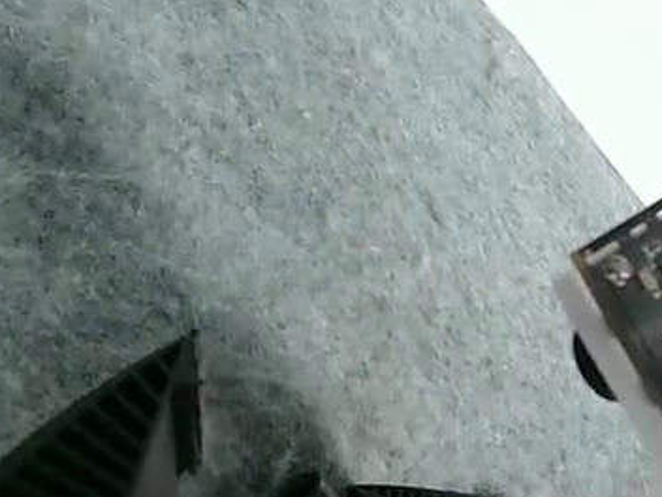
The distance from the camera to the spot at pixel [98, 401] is 115 mm.
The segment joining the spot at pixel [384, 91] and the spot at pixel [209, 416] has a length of 181 mm.
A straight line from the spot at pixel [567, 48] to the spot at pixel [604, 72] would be 24 mm long.
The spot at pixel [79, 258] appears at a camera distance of 209 mm.
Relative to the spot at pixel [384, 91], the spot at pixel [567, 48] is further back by 107 mm.
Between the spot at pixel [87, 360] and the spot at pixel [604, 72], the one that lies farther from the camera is the spot at pixel [604, 72].
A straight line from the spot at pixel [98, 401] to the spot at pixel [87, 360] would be 89 mm long.
